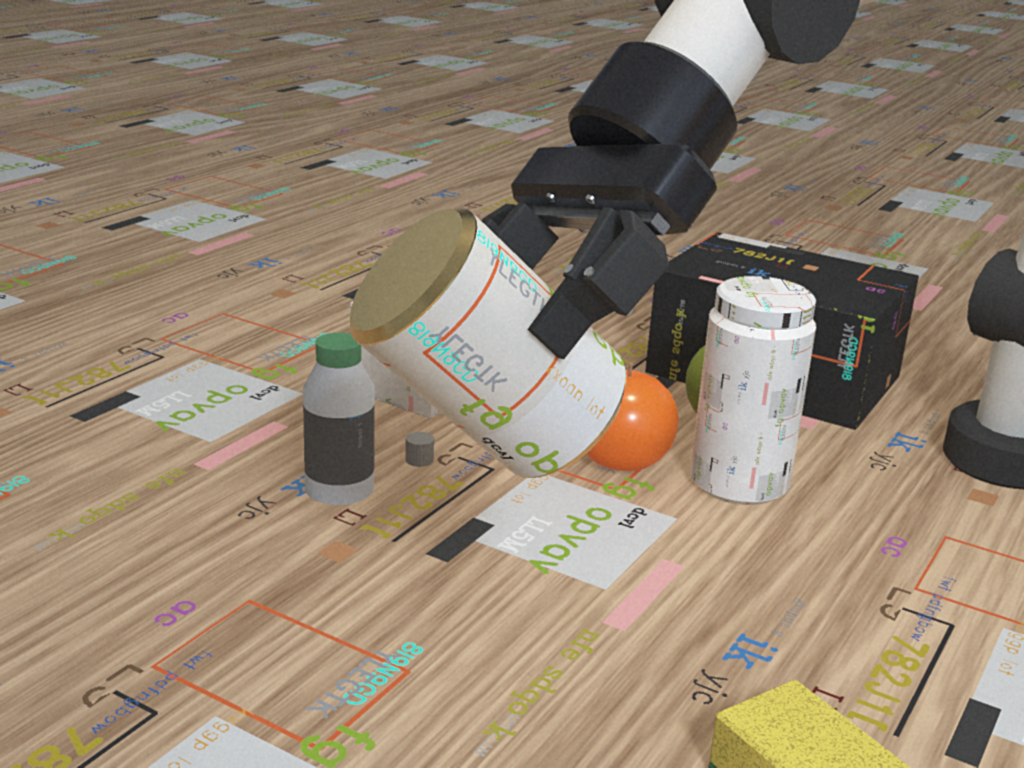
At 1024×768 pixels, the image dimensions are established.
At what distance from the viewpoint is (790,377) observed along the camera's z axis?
33.14 inches

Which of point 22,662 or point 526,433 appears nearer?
point 526,433

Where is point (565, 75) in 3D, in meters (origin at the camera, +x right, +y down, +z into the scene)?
(0.096, -0.555, 2.272)

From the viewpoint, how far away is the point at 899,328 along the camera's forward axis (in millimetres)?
1049

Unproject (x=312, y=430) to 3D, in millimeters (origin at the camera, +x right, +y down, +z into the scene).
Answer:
(-133, 31, 839)

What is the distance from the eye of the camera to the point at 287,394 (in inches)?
39.74

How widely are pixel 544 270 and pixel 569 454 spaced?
2.525 ft

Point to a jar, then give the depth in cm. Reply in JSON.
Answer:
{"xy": [752, 389], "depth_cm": 84.2}

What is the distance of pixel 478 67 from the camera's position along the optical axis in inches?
90.51

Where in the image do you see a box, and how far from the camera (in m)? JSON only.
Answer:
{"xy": [843, 318], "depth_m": 0.975}

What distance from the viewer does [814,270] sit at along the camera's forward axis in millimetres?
1060

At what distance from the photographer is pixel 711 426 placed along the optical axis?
869 mm

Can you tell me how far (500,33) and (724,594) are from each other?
2068 mm

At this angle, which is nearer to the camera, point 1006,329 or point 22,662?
point 22,662

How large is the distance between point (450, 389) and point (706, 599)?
0.311 m

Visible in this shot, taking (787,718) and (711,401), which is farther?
(711,401)

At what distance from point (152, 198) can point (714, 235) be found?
69.2cm

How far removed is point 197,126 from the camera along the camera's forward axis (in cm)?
179.3

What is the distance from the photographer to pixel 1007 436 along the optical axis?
92.6 centimetres
